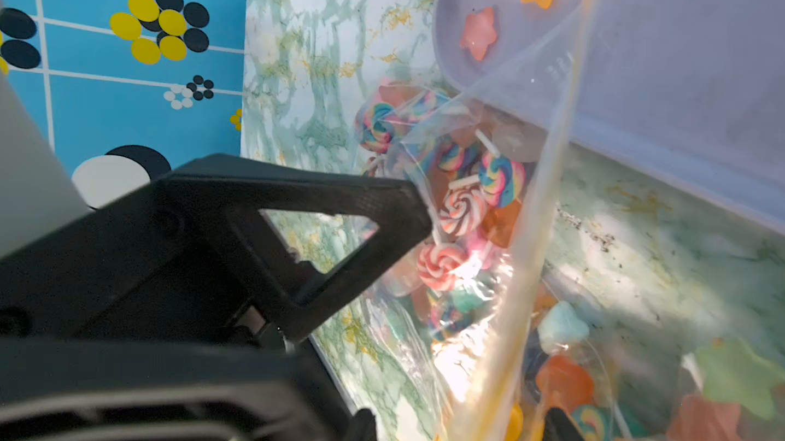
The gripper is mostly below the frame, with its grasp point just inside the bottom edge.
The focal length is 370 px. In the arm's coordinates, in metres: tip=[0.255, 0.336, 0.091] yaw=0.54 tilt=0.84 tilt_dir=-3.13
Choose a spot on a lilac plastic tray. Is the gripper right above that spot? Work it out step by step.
Lilac plastic tray: pixel (769, 84)
Spot straight below the gripper: (573, 348)
Error right in the image ~ 0.053 m
Error up in the image ~ 0.087 m
Image right, in the arm's axes = (cos(yaw), sin(yaw)) = (cos(0.54), sin(0.54)) = (0.858, 0.514)
Image up, in the arm's axes = (-sin(yaw), cos(yaw)) = (-0.514, 0.858)
Move = error right * image right + error up * image up = 0.053 * (0.858, 0.514) + 0.087 * (-0.514, 0.858) = (0.001, 0.102) m
Target = tip + move = (0.255, 0.336) + (0.001, 0.102) = (0.256, 0.438) m
Length of the move = sqrt(0.001**2 + 0.102**2) = 0.102 m
Lined up (within 0.02 m)? 0.102 >= 0.02, so no
